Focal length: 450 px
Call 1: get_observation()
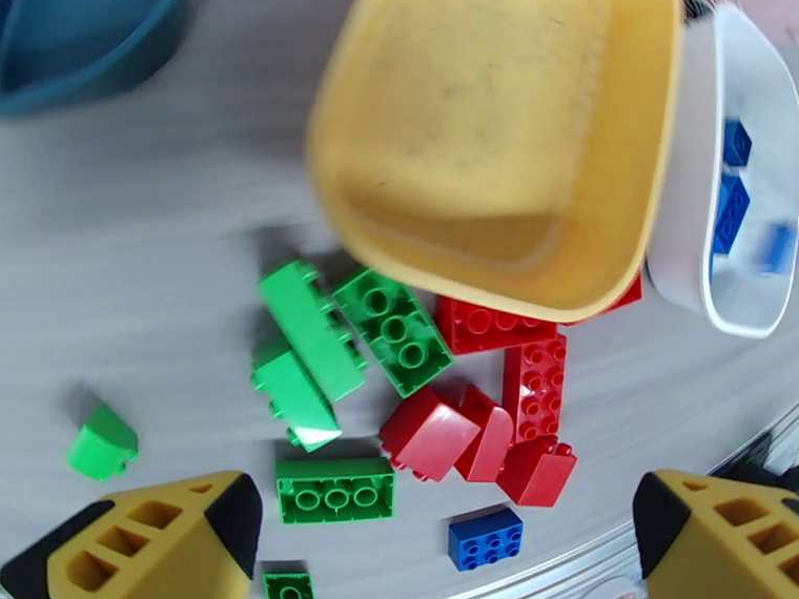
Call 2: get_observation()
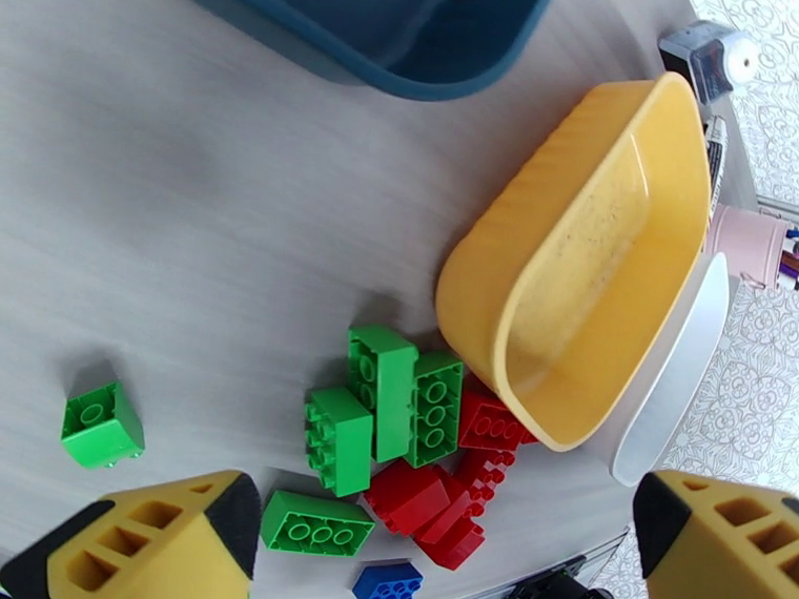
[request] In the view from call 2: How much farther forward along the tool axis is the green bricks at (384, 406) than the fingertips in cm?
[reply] 10.0cm
